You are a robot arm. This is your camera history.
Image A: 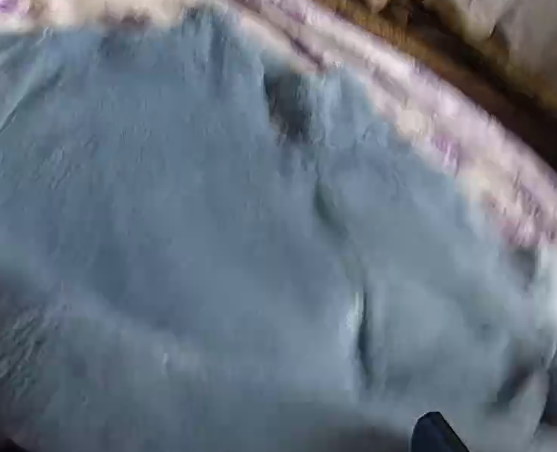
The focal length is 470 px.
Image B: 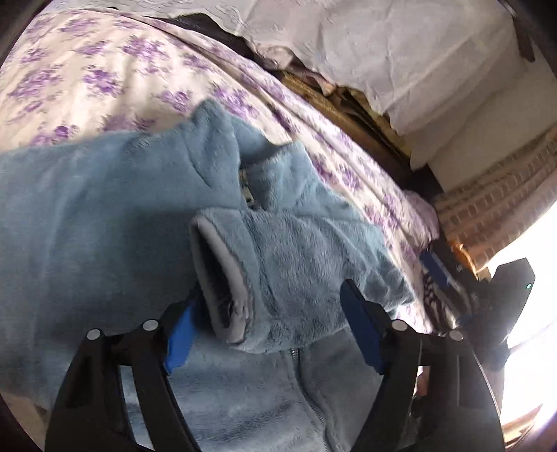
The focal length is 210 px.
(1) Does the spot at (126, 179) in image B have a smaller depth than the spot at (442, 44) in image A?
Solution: Yes
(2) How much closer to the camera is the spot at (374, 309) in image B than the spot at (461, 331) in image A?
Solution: 14.3 centimeters
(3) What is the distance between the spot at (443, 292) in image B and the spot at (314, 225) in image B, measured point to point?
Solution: 21.2 centimeters
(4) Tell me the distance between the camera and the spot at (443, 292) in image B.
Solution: 20.9 centimeters
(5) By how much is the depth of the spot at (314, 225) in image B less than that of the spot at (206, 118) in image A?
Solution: 4.2 centimeters
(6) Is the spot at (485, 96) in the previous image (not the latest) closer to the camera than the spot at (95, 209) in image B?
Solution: No
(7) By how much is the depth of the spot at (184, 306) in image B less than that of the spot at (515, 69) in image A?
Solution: 64.3 centimeters
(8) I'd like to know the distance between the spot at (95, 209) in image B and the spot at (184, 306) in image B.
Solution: 7.7 centimeters
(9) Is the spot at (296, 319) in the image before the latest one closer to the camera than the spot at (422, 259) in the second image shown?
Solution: Yes
